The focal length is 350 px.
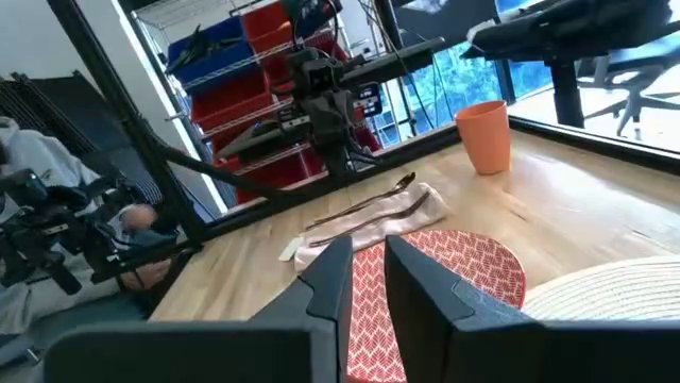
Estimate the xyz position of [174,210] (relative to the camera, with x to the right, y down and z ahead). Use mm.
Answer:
(-362, 37, 752)

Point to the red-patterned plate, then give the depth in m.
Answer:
(483, 262), 0.351 m

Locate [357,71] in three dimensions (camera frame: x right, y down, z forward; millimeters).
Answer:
(50, -352, 1002)

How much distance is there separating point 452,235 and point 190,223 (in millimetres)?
592

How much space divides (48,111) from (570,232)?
2.811m

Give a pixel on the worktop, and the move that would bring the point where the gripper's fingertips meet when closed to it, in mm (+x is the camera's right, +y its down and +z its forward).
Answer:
(595, 181), offset (304, -33, 311)

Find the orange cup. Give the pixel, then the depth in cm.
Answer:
[488,135], 52.2 cm

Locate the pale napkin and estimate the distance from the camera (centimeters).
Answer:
(374, 229), 52.2 centimeters

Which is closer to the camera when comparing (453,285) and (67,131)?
(453,285)

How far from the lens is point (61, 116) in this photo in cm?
219.1

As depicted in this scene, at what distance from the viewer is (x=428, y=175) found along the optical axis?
638 mm

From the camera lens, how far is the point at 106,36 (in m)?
2.659

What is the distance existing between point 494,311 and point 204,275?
2.008 ft

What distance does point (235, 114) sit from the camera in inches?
84.05

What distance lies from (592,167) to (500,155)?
120 mm

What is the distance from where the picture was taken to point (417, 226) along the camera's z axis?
0.487 m

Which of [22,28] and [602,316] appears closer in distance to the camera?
[602,316]

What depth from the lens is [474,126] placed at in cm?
52.4

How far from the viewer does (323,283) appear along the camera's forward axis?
0.072 metres

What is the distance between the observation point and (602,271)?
29.4 cm

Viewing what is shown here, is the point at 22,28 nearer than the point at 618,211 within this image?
No

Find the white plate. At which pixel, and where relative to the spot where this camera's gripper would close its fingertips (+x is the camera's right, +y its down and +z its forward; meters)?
(616, 293), offset (0.210, 0.061, 0.163)
